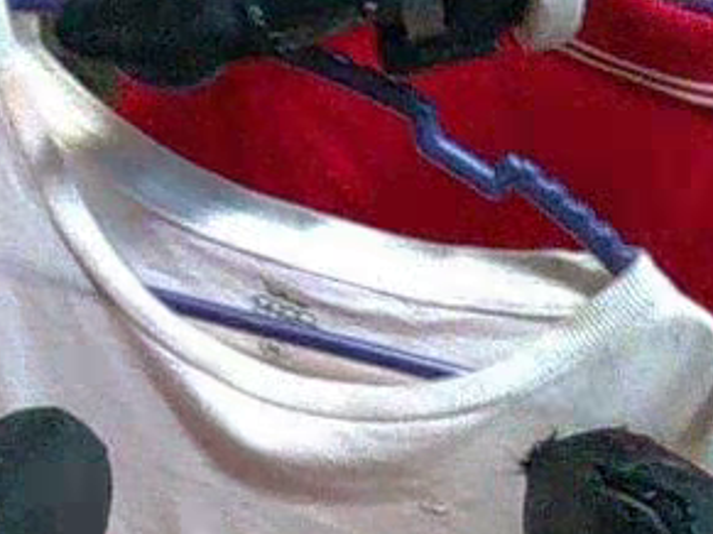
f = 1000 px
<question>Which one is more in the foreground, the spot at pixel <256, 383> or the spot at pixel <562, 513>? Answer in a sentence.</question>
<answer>Comparing the spot at pixel <256, 383> and the spot at pixel <562, 513>, the smaller distance from the camera belongs to the spot at pixel <562, 513>.</answer>
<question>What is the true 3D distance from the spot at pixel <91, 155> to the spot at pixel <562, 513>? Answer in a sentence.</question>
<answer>The vector from the spot at pixel <91, 155> to the spot at pixel <562, 513> has a length of 0.248 m.</answer>
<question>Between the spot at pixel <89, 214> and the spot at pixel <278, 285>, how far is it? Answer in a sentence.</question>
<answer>In the real scene, the spot at pixel <278, 285> and the spot at pixel <89, 214> are separated by 0.063 m, point to point.</answer>
